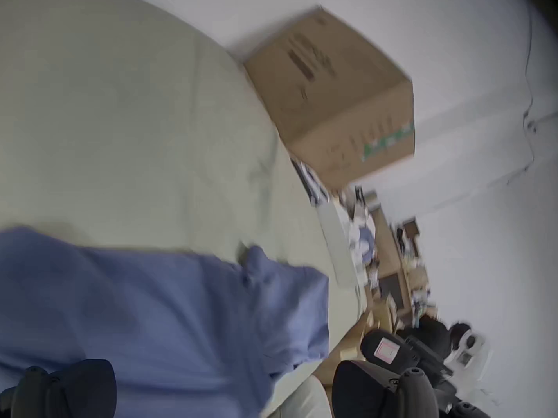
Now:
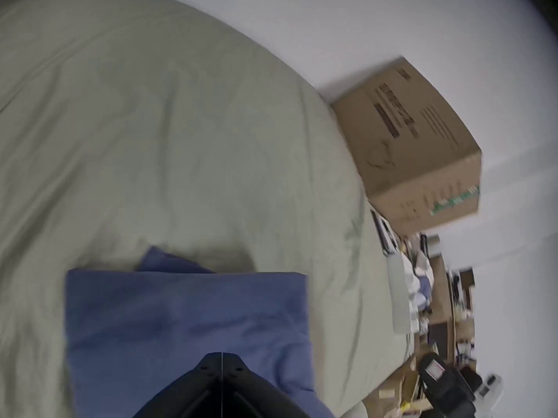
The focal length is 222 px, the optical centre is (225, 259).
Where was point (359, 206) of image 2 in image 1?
[270, 148]
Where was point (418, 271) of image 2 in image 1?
[357, 221]
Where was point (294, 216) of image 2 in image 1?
[155, 147]
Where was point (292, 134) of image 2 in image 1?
[171, 73]
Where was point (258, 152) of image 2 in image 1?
[108, 85]
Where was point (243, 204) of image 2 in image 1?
[65, 136]
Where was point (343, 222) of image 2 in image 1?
[245, 161]
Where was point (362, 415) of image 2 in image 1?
[316, 392]
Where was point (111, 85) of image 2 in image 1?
out of view
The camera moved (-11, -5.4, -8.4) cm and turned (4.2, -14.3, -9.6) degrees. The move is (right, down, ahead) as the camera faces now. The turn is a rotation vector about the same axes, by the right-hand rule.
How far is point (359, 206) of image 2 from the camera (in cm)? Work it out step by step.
In image 1: (270, 148)
Lens distortion: too large to triangulate
Depth by eye ≈ 58.0 cm
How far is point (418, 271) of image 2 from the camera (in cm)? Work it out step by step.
In image 1: (357, 221)
Lens distortion: too large to triangulate
Depth by eye ≈ 83.8 cm
